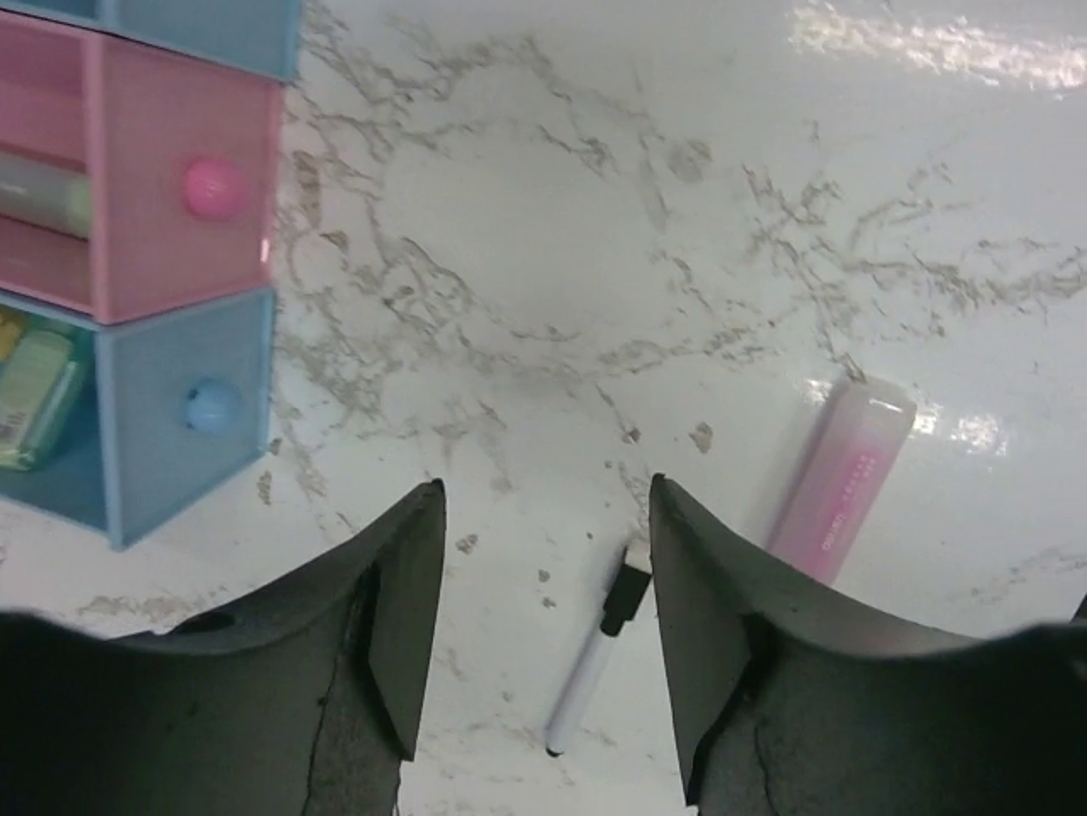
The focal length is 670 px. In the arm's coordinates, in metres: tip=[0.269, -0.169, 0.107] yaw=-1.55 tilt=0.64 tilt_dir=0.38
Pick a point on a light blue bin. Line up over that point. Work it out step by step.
Light blue bin: at (179, 417)
Going straight down, the gripper lands at: (617, 388)
Offset right in the image: about -0.139 m
Offset up in the image: about -0.004 m
Image right, in the arm's axes = (cos(yaw), sin(yaw)) = (cos(-1.55), sin(-1.55)) = (0.021, -1.000)
Image up, in the arm's axes = (-sin(yaw), cos(yaw)) = (1.000, 0.021)
Move = offset right * image right + offset up * image up = -0.139 * (0.021, -1.000) + (-0.004) * (1.000, 0.021) = (-0.007, 0.139) m
Target = tip + move = (0.269, -0.169) + (-0.007, 0.139) = (0.262, -0.030) m
Length of the move = sqrt((-0.007)^2 + 0.139^2) = 0.139 m
Lined up to begin with (within 0.02 m)? 0.139 >= 0.02, so no
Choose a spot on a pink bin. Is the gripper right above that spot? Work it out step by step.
Pink bin: at (172, 179)
Going straight down, the gripper lands at: (617, 388)
Offset right in the image: about -0.124 m
Offset up in the image: about 0.071 m
Image right, in the arm's axes = (cos(yaw), sin(yaw)) = (cos(-1.55), sin(-1.55)) = (0.021, -1.000)
Image up, in the arm's axes = (-sin(yaw), cos(yaw)) = (1.000, 0.021)
Move = offset right * image right + offset up * image up = -0.124 * (0.021, -1.000) + 0.071 * (1.000, 0.021) = (0.068, 0.125) m
Target = tip + move = (0.269, -0.169) + (0.068, 0.125) = (0.337, -0.044) m
Length of the move = sqrt(0.068^2 + 0.125^2) = 0.142 m
Lined up (within 0.02 m)? 0.142 >= 0.02, so no
